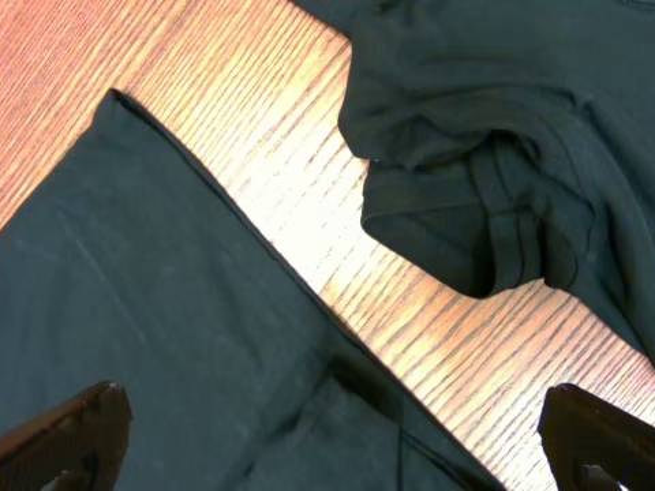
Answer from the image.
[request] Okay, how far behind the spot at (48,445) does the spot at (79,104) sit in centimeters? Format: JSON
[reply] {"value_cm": 19.6}
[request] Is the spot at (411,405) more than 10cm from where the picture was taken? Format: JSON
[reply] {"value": true}
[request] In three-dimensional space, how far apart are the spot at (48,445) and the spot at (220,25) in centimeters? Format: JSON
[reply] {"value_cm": 24.3}
